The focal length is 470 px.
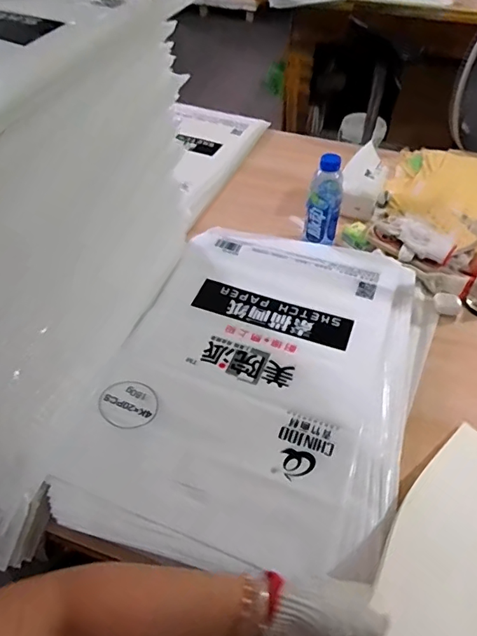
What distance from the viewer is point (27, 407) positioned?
53.8 centimetres

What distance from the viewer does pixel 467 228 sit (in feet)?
3.34

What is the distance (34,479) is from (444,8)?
98.01 inches

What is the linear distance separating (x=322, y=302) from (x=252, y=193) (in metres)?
0.43

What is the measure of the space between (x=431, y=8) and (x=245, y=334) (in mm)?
2141

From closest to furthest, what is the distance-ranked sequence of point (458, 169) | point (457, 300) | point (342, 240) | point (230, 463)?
point (230, 463)
point (457, 300)
point (342, 240)
point (458, 169)

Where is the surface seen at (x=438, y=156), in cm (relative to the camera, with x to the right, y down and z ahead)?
(52.1, -42.0, 123.4)

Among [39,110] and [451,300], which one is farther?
[451,300]

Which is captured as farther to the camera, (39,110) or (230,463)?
(230,463)

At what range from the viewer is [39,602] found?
358 millimetres

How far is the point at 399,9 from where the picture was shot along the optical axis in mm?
2133

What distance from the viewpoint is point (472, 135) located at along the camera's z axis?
131.3cm

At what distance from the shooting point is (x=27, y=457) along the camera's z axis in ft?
1.88

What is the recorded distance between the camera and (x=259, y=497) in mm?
619

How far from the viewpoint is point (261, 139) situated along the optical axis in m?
1.26

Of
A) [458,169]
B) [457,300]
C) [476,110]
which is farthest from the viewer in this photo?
[476,110]

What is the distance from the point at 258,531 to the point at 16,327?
14.79 inches

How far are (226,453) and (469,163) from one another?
0.98 m

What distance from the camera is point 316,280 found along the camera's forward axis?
0.87 metres

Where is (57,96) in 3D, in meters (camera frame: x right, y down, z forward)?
(-0.167, -0.204, 0.436)

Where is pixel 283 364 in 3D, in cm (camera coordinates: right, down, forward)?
(7.1, 7.4, 75.2)

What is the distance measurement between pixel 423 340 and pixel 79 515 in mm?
617

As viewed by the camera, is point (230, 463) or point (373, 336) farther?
point (373, 336)
